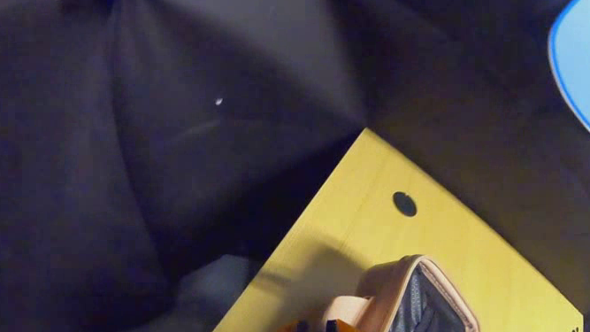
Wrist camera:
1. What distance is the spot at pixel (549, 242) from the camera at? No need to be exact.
0.41 metres
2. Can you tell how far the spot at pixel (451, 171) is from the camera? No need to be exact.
0.47 metres
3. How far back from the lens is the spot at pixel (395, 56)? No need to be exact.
0.38 metres
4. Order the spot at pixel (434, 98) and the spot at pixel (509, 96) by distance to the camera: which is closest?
the spot at pixel (509, 96)
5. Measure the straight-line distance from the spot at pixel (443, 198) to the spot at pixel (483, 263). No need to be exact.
0.18 metres
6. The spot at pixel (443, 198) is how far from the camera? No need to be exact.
0.54 metres
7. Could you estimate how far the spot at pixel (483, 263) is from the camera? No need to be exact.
0.45 metres
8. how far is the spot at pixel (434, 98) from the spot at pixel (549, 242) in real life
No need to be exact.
0.46 metres
